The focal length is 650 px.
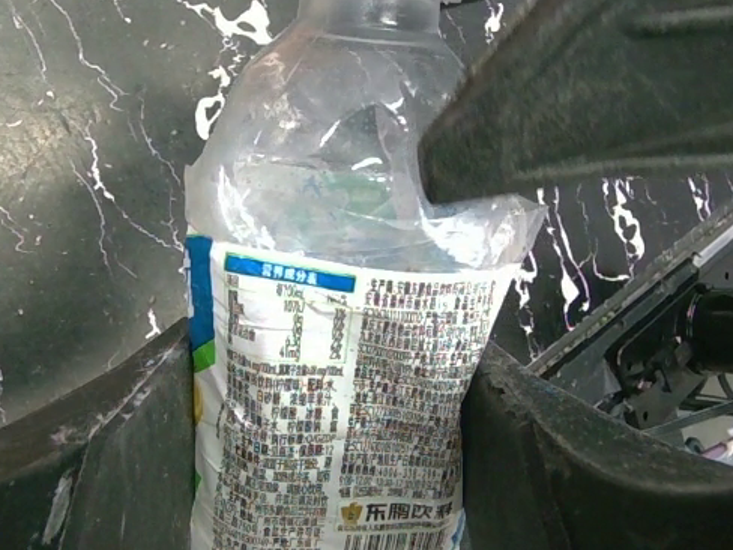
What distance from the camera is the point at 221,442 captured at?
114mm

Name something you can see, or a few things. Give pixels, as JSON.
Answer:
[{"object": "clear plastic bottle", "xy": [343, 380]}]

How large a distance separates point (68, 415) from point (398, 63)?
0.072 meters

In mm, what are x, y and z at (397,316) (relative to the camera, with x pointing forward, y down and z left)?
(104, 6, -5)

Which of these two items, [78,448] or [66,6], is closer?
[78,448]

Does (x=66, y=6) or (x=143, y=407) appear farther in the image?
(x=66, y=6)

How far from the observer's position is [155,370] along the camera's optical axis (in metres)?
0.106

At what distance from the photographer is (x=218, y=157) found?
4.10 inches

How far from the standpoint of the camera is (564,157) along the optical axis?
0.098 m

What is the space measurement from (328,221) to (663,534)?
6.4 cm

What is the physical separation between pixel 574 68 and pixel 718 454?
49.5cm

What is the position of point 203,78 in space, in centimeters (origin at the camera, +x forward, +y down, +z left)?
(29.2, -9.0, 7.5)

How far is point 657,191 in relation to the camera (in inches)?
19.17

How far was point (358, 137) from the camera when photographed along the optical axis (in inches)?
3.98

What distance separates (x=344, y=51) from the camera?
103mm

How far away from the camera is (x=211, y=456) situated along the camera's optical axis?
0.117 metres

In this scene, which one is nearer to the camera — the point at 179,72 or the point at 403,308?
the point at 403,308

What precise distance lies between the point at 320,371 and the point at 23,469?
0.051 metres
